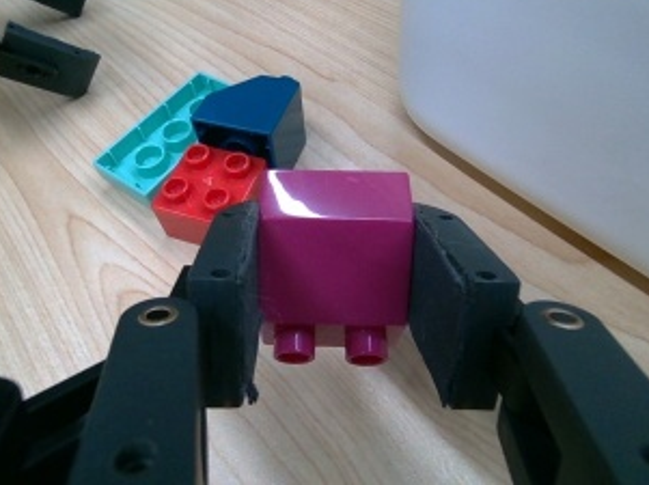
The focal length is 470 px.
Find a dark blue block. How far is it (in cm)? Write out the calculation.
Location: (249, 121)
Opposite edges: (192, 121), (302, 121)
Size in pixels = 302 - 192 = 110 px
True size ≈ 4.1 cm
Distance = focal length × true size / size in pixels = 470 × 4.1 / 110 = 17.5 cm
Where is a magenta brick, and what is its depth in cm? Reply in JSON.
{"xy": [335, 231], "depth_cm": 9.6}
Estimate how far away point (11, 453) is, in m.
0.056
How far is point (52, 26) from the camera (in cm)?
27.3
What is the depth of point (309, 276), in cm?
9.9
